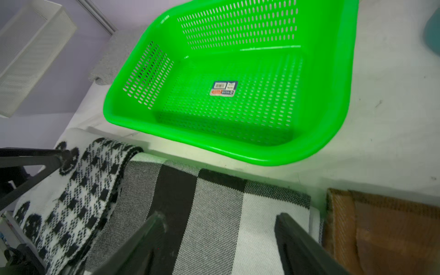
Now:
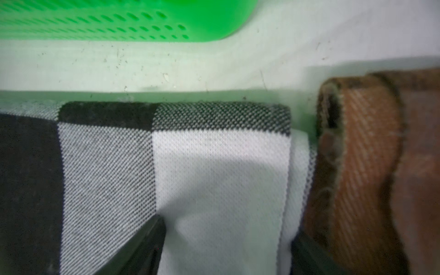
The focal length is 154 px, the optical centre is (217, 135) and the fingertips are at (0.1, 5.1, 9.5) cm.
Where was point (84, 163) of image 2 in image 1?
[205, 199]
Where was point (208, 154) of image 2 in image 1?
[270, 210]
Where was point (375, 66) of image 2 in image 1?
[353, 186]
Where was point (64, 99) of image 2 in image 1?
[199, 166]
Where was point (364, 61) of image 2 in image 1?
[351, 182]
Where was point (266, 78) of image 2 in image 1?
[300, 178]
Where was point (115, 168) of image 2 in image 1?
[220, 206]
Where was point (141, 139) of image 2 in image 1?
[238, 194]
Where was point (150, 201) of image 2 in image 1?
[236, 228]
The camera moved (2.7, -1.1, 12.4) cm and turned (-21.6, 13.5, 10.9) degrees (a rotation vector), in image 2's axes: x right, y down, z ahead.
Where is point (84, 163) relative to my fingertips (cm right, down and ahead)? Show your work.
Match in image 1: (205, 199)
Lens distortion: small
With the camera's turn undone = (205, 199) rotated by (21.6, -13.5, -10.9) degrees = (176, 143)
Disparity in x = 176 − 84 = 92 px
Pixels from centre = 176 − 217 = -41 px
Depth = (focal length × move right − pixels from centre × move ahead) / disparity = (154 × 2.7 − (-41) × 12.4) / 92 = (415.8 − (-508.4)) / 92 = 924.2 / 92 = 10.0 cm
Right of the camera = (x − centre x) × depth / focal length = (84 − 217) × 10.0 / 154 = -8.6 cm
Down from the camera = (y − centre y) × depth / focal length = (163 − 135) × 10.0 / 154 = 1.8 cm
Offset = (right, down, depth) − fingertips = (-8.6, 1.8, 10.0) − (0.1, 5.1, 9.5) = (-8.7, -3.3, 0.5) cm
Between the fingers? no
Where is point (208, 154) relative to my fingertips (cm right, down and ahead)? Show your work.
Match in image 1: (270, 210)
Lens distortion: small, but non-square pixels can throw off triangulation
Estimated depth ≈ 7.8 cm
Right of the camera = (x − centre x) × depth / focal length = (208 − 217) × 7.8 / 154 = -0.5 cm
Down from the camera = (y − centre y) × depth / focal length = (154 − 135) × 7.8 / 154 = 1.0 cm
Offset = (right, down, depth) − fingertips = (-0.5, 1.0, 7.8) − (0.1, 5.1, 9.5) = (-0.6, -4.1, -1.7) cm
Between the fingers? no
